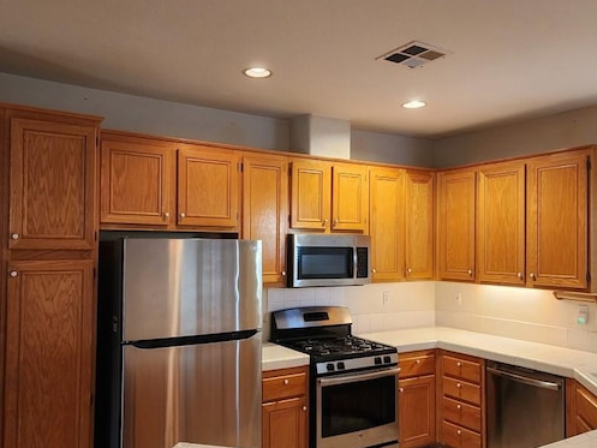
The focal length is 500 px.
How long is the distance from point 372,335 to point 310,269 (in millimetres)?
924

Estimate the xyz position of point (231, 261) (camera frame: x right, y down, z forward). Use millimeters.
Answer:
(-380, 211, 2822)

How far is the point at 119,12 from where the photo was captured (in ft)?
6.57

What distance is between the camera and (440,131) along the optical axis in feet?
13.9

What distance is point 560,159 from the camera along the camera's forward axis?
3278mm

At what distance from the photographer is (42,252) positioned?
93.6 inches

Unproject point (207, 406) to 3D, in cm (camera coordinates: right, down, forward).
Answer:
(-50, 99, 270)

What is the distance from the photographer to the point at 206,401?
2701 mm

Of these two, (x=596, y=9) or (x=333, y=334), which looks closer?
(x=596, y=9)

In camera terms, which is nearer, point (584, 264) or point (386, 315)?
point (584, 264)

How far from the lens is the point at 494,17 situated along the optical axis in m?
2.06

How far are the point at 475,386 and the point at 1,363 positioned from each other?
9.46 ft

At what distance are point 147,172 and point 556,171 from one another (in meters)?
2.57

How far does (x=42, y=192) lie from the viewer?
7.78ft

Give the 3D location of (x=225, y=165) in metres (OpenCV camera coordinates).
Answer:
(-0.46, -0.37, 3.17)

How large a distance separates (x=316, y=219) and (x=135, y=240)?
1399 mm

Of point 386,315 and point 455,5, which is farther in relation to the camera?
point 386,315

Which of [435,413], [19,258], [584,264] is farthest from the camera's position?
[435,413]

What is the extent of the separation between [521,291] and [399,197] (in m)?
1.14

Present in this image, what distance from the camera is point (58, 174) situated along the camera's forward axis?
7.92ft

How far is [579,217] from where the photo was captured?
3173 mm

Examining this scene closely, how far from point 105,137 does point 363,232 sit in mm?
1935

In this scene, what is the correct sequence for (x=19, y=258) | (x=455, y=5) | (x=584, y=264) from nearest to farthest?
(x=455, y=5) < (x=19, y=258) < (x=584, y=264)
